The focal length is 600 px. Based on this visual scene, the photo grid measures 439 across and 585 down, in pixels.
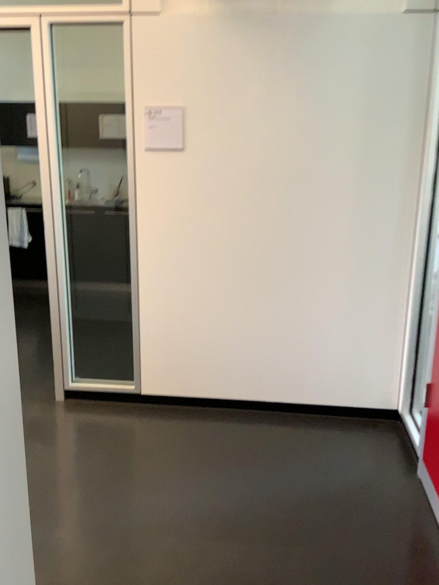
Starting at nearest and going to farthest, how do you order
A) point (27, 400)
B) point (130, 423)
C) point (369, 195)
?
point (369, 195), point (130, 423), point (27, 400)

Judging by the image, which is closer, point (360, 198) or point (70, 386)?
point (360, 198)

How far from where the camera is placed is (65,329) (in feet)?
11.7

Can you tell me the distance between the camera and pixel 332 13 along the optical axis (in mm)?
3013

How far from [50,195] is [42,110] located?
0.45 meters

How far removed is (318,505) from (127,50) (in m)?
2.42

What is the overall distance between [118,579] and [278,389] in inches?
62.3

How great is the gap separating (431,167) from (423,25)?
0.69 metres

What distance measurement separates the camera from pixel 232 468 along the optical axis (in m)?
2.96

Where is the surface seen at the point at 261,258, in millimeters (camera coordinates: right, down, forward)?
(229, -188, 3336)

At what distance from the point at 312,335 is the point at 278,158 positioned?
0.99m

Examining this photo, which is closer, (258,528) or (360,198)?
(258,528)

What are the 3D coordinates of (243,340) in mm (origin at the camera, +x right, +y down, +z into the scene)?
(141, 277, 3459)

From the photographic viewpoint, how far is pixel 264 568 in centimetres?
226

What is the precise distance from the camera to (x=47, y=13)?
10.3 feet

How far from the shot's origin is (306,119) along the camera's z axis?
3141 mm

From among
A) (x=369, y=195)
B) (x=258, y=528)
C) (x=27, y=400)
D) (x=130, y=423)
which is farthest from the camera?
(x=27, y=400)

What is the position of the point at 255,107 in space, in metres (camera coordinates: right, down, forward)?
(0.19, -0.96, 3.15)

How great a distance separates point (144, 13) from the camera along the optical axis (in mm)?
3095

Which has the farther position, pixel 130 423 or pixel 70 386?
pixel 70 386

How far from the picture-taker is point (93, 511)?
260cm

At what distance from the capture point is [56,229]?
340 cm

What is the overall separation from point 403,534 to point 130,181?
7.21 feet
